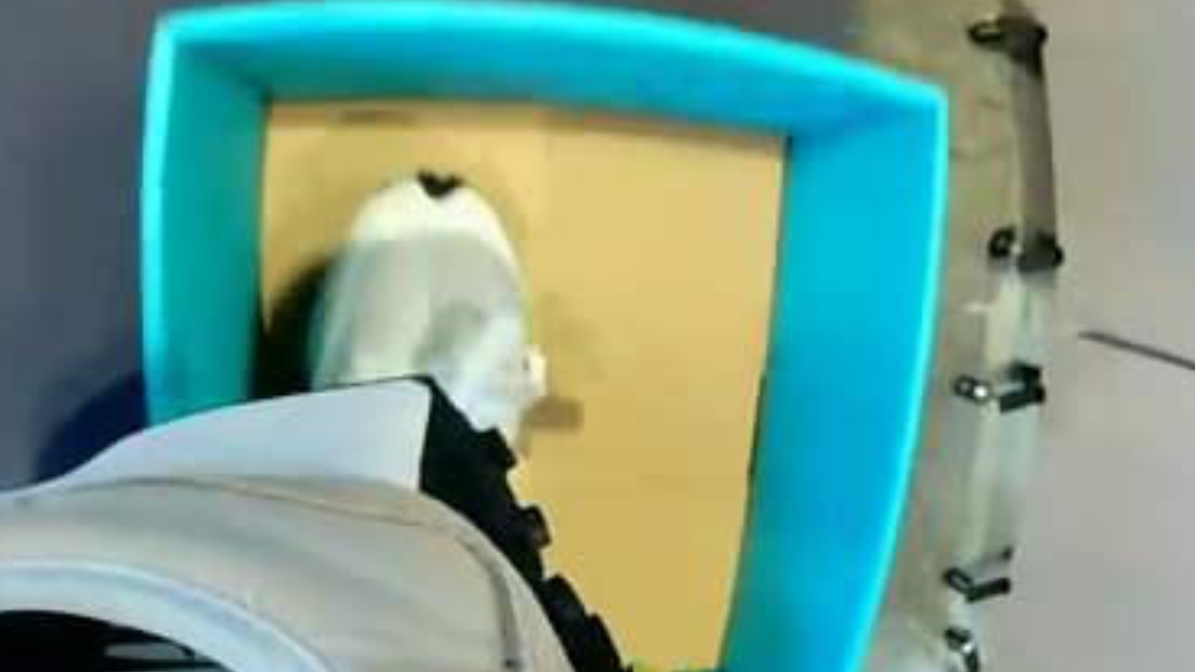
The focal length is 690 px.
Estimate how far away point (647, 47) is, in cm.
21.6
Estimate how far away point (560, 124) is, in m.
0.333
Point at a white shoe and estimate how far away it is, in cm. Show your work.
Pixel: (427, 290)
Endpoints: (333, 269), (524, 322)
Span in pixels = √((524 − 333)² + (322 − 269)²) = 198 px
Real span ≈ 8.7 cm
Depth = focal length × real span ÷ span in pixels = 690 × 8.7 ÷ 198 = 30.3 cm
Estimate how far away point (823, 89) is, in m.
0.241
